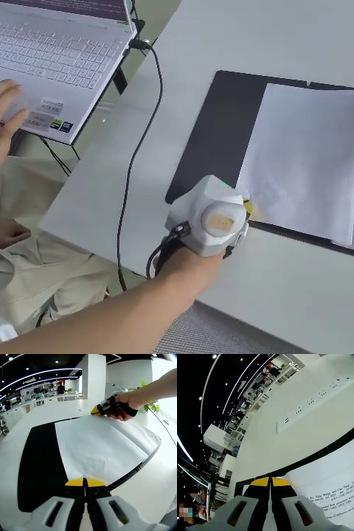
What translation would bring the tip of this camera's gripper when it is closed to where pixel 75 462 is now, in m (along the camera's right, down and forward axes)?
(-0.022, -0.019, 0.033)

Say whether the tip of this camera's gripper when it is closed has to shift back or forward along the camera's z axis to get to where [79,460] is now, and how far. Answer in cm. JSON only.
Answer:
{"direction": "forward", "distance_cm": 3.6}

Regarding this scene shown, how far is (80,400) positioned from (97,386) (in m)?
2.210

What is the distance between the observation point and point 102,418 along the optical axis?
0.317 meters

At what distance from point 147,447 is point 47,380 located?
6.802 meters

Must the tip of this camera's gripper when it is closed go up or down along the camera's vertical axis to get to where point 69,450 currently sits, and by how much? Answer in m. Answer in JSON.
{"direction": "up", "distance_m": 0.040}

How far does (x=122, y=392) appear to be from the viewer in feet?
0.816

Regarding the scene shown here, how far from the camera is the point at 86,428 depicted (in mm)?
251

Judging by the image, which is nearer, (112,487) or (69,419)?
(112,487)

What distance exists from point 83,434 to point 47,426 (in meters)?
0.166

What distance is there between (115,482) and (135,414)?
0.803 feet

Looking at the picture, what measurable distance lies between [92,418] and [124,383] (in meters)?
3.132

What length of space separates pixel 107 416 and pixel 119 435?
5.51 inches

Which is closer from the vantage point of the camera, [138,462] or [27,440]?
[138,462]

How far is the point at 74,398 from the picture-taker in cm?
344.5

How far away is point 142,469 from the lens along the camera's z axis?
134 mm

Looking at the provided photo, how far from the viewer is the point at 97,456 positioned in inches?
6.33

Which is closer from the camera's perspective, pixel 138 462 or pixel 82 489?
pixel 82 489

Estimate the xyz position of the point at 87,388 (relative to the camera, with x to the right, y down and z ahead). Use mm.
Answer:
(-7, -1906, 2289)

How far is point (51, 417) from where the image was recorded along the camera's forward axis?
35.9cm

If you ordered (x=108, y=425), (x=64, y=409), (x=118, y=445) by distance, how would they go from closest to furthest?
(x=118, y=445) < (x=108, y=425) < (x=64, y=409)

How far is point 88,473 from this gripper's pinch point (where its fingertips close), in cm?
1.5

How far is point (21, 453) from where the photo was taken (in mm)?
155

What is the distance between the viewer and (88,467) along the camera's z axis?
140 mm

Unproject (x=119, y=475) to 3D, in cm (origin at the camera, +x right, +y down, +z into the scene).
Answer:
(5.8, 5.9, 12.5)

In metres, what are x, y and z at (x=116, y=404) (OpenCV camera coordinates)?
(0.110, -0.145, 0.259)

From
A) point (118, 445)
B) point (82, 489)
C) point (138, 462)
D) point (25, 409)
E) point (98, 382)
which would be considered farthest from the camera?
point (98, 382)
